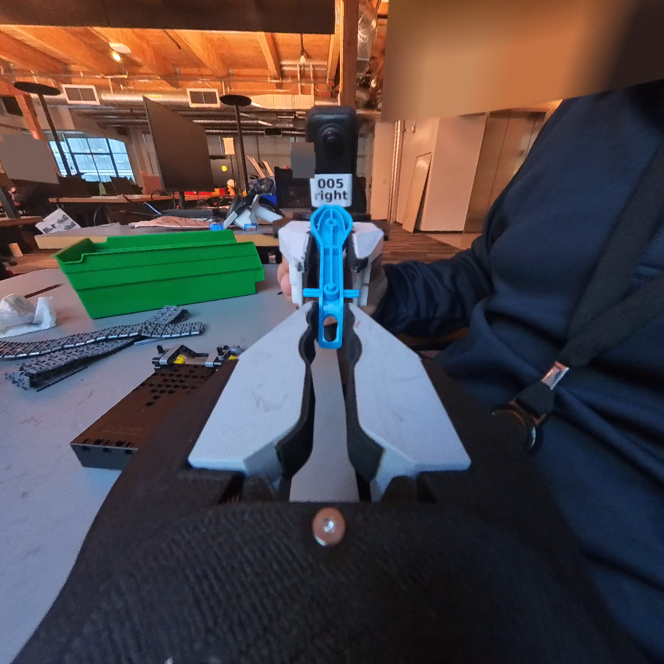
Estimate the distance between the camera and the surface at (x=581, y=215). 18.1 cm
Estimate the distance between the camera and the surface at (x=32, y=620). 13.1 cm
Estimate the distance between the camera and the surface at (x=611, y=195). 16.9 cm
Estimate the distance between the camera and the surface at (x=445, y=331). 38.3 cm
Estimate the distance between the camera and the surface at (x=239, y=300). 52.3 cm
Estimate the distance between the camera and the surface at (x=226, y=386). 8.4 cm
